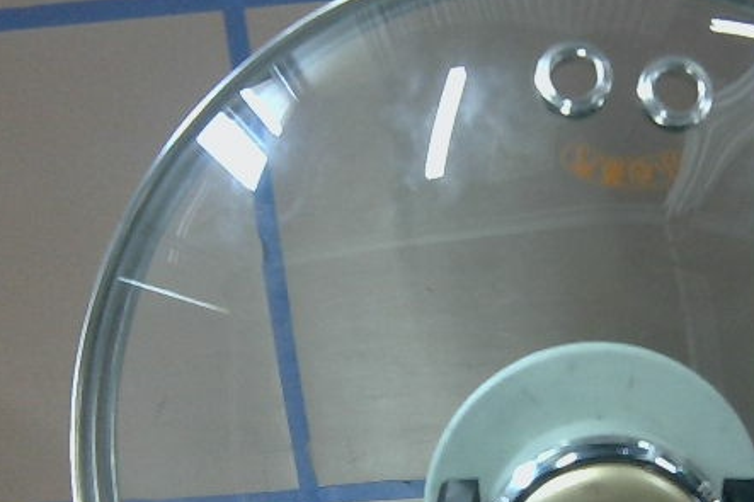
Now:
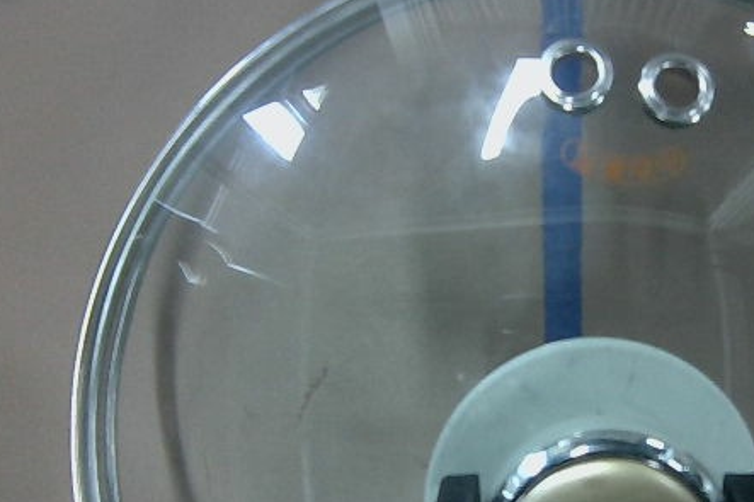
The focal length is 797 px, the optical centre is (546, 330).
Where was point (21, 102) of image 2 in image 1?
out of view
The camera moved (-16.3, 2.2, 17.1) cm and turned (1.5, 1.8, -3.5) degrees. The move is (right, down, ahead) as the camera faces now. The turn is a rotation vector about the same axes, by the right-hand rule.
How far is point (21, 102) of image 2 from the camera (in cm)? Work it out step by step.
Match in image 1: out of view, so can't triangulate
Estimated depth ≈ 20.7 cm
